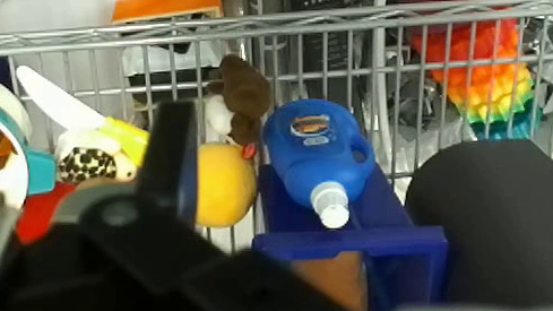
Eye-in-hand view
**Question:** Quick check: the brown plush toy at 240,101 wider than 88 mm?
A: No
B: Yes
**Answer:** A

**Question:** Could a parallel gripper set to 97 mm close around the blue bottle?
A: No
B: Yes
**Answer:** B

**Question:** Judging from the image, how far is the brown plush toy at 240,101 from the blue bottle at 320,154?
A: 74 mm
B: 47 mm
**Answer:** A

